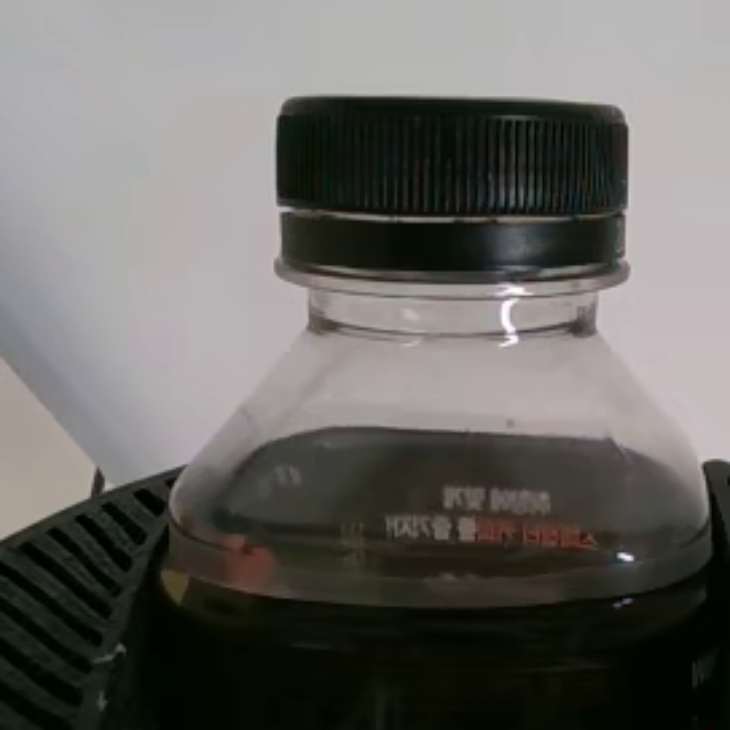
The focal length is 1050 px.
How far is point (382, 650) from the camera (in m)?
0.09
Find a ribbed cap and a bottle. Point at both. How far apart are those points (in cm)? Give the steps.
Ribbed cap: at (371, 157), depth ≈ 9.9 cm
Bottle: at (436, 640), depth ≈ 9.4 cm
Gap across the image ≈ 4.5 cm
Depth gap = 9.9 − 9.4 = 0.5 cm
Distance = √(gap across the image² + depth gap²) = √(4.5² + 0.5²) = 4.5 cm
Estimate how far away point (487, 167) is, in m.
0.10
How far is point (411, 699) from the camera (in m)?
0.09
